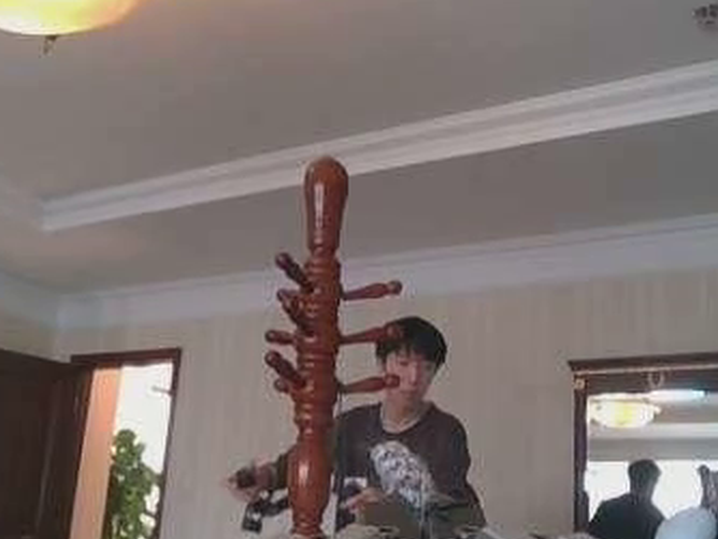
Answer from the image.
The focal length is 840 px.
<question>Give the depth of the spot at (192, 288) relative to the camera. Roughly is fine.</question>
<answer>Approximately 511 cm.</answer>
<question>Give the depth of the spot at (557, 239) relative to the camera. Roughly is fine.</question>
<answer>Approximately 397 cm.</answer>
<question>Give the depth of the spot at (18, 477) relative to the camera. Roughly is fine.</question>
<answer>Approximately 493 cm.</answer>
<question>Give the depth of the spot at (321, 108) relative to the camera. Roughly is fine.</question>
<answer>Approximately 321 cm.</answer>
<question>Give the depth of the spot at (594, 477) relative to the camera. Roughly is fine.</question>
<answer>Approximately 351 cm.</answer>
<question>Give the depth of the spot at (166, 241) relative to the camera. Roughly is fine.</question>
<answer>Approximately 438 cm.</answer>
